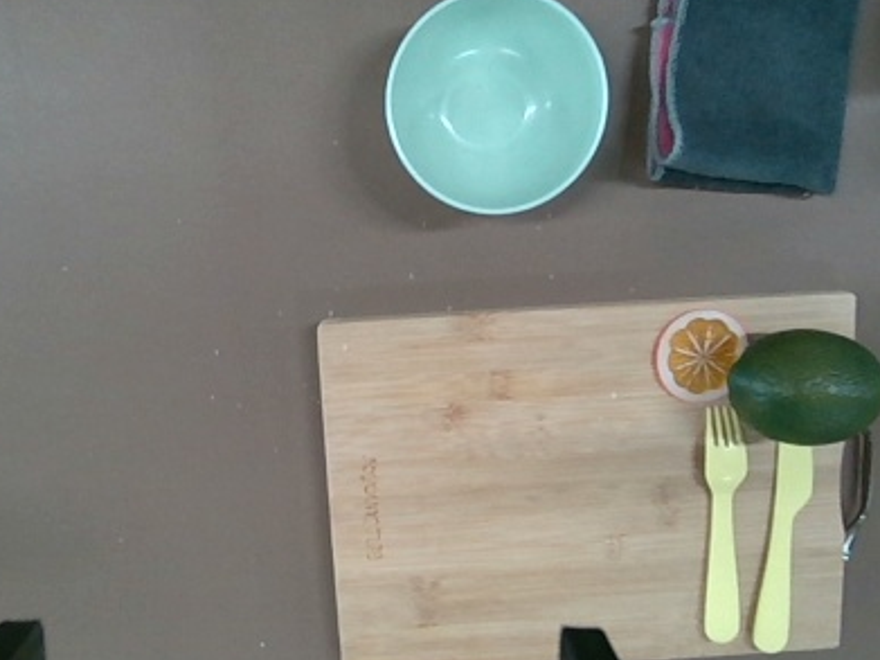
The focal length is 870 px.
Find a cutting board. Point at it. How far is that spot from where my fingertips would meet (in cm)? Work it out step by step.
Where the fingertips would meet: pixel (310, 647), depth ≈ 16.4 cm
Cutting board: pixel (521, 494), depth ≈ 54.9 cm
Forward = object depth - fingertip depth = 54.9 - 16.4 = 38.5 cm
Right of the fingertips ≈ 10.7 cm
Down from the fingertips ≈ 4.3 cm
Total distance = √(forward² + right² + down²) = √(38.5² + 10.7² + 4.3²) = 40.2 cm
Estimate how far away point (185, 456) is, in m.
0.56
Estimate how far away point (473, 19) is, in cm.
47.7
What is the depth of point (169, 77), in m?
0.52
